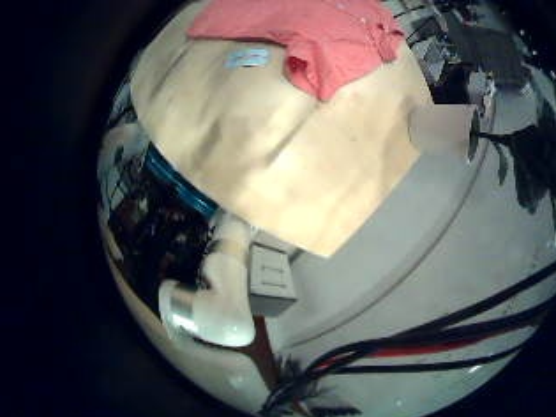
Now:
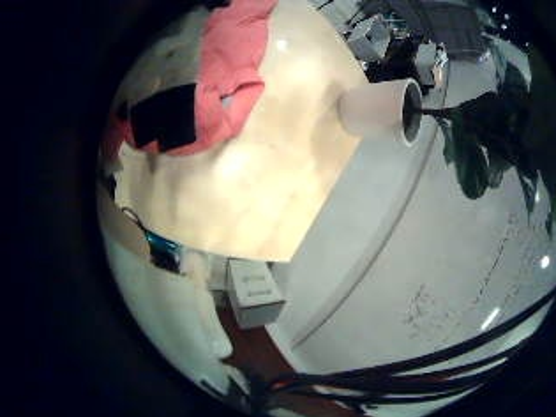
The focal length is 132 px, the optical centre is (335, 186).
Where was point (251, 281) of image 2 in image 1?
[268, 271]
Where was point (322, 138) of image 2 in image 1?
[392, 144]
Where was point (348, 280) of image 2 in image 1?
[372, 293]
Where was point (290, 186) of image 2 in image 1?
[357, 181]
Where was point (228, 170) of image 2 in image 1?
[310, 149]
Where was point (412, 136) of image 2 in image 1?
[471, 156]
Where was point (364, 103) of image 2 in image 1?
[435, 119]
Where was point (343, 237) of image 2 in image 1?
[377, 249]
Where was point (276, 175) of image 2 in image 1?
[349, 167]
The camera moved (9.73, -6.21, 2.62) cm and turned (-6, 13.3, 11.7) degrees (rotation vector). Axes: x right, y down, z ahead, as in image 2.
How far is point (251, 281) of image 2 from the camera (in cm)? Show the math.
In image 1: (268, 271)
Lens distortion: too large to triangulate
Depth by eye ≈ 83.2 cm
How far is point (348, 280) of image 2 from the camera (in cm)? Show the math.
In image 1: (372, 293)
Lens distortion: too large to triangulate
Depth by eye ≈ 74.1 cm
